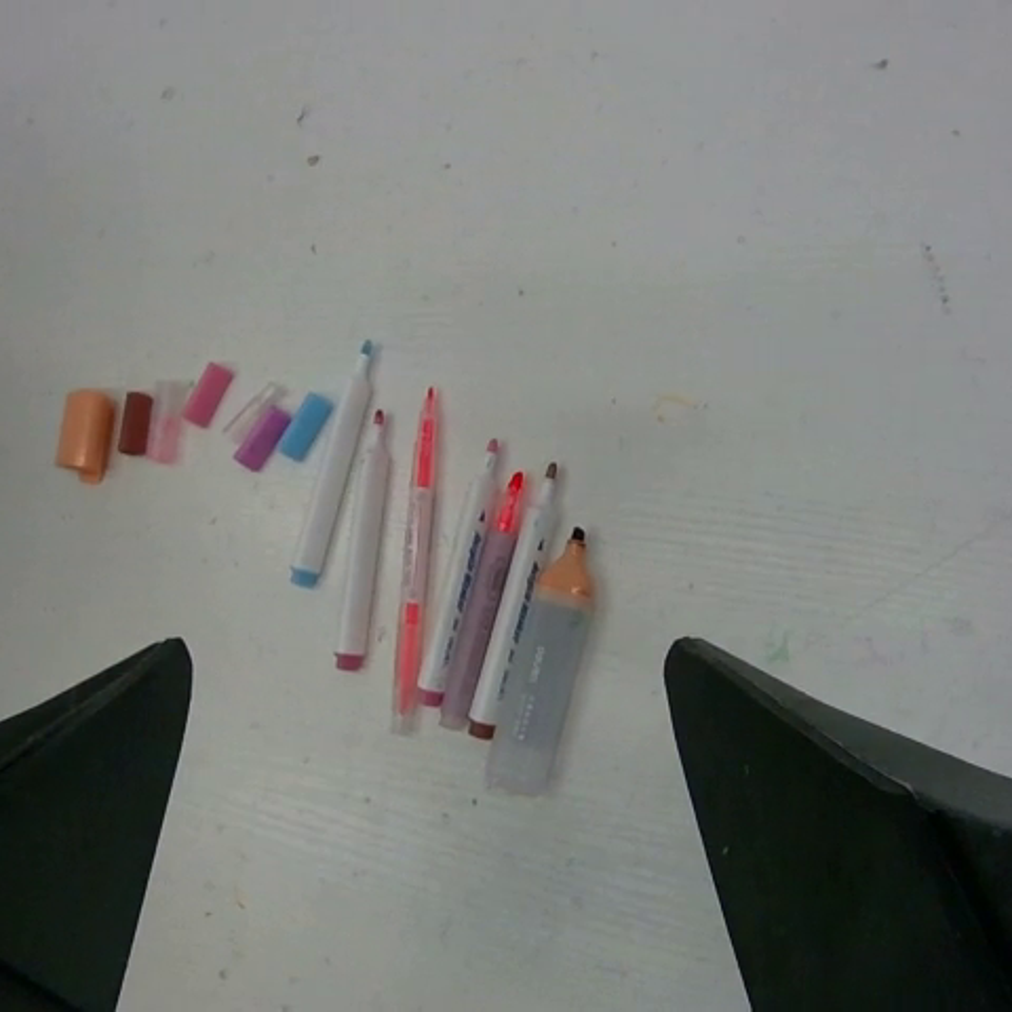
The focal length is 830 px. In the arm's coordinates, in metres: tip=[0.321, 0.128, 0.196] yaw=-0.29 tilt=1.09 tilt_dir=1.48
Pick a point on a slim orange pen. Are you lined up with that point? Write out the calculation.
Slim orange pen: pixel (424, 454)
Where the gripper would land if lowered straight down: (601, 644)
Error right in the picture ~ -0.070 m
Error up in the picture ~ 0.080 m
Picture right, in the arm's axes = (cos(yaw), sin(yaw)) = (cos(-0.29), sin(-0.29)) = (0.958, -0.286)
Picture up, in the arm's axes = (-sin(yaw), cos(yaw)) = (0.286, 0.958)
Move = error right * picture right + error up * picture up = -0.070 * (0.958, -0.286) + 0.080 * (0.286, 0.958) = (-0.044, 0.097) m
Goal = tip + move = (0.321, 0.128) + (-0.044, 0.097) = (0.277, 0.225) m
Distance to move = sqrt((-0.044)**2 + 0.097**2) = 0.107 m
Lined up (within 0.02 m)? 0.107 >= 0.02, so no
